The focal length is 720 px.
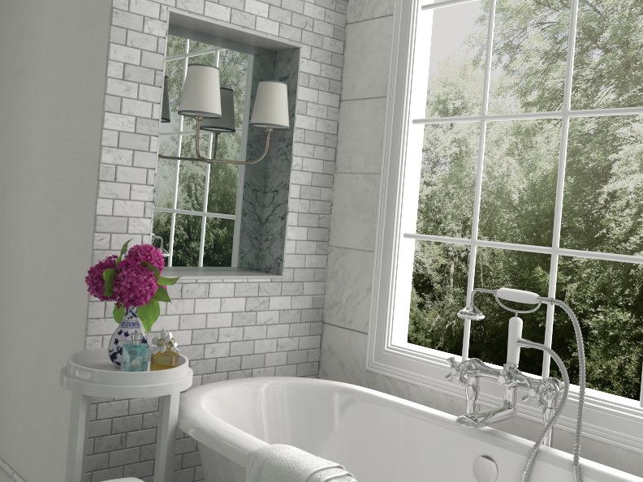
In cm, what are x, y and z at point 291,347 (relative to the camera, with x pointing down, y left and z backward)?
(51, 14, -351)

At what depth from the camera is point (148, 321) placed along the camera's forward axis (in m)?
2.64

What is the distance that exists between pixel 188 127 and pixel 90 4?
650mm

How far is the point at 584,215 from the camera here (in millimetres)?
8017

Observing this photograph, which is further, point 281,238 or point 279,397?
point 281,238

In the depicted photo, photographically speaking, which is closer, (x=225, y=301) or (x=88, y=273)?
(x=88, y=273)

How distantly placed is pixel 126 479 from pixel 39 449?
3.28 ft

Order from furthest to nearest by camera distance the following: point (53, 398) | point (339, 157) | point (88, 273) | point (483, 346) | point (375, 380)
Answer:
point (483, 346), point (339, 157), point (375, 380), point (53, 398), point (88, 273)

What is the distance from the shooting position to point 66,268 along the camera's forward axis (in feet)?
9.87

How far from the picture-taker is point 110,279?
101 inches

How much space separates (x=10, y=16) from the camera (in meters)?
3.67

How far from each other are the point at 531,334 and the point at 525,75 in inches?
124

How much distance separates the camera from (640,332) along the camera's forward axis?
24.6ft

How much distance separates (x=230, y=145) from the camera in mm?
3398

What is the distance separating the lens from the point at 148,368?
2.66 metres

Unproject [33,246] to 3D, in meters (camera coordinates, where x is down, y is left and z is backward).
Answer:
(0.02, 1.29, -3.29)

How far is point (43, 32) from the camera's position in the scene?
331 centimetres

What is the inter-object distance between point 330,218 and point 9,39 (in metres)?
1.86

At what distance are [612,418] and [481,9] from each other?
25.2ft

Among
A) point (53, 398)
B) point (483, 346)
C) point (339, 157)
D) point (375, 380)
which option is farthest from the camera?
point (483, 346)

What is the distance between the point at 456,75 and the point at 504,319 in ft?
10.7

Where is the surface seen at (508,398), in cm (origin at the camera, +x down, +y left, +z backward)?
(57, -67, -259)

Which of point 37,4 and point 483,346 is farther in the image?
point 483,346
